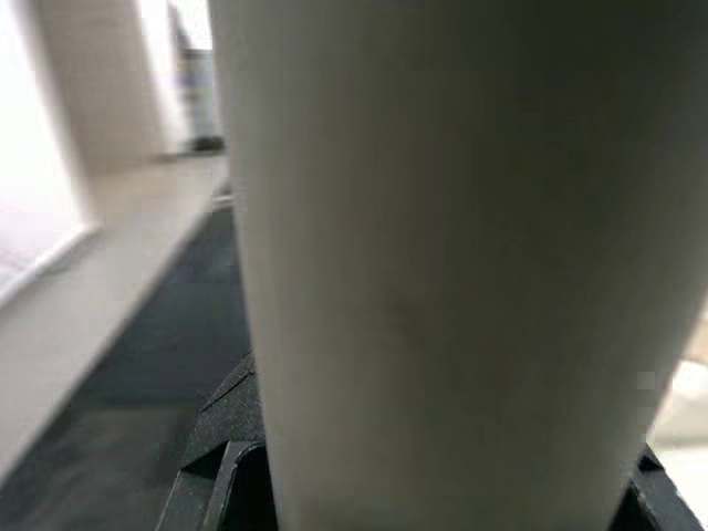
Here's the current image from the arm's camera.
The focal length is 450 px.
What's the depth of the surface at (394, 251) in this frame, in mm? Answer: 63
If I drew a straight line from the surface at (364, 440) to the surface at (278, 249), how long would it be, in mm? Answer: 35
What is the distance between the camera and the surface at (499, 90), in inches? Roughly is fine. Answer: 2
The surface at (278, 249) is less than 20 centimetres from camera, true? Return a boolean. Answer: True
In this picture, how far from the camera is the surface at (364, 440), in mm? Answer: 74
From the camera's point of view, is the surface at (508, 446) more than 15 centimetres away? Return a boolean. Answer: False
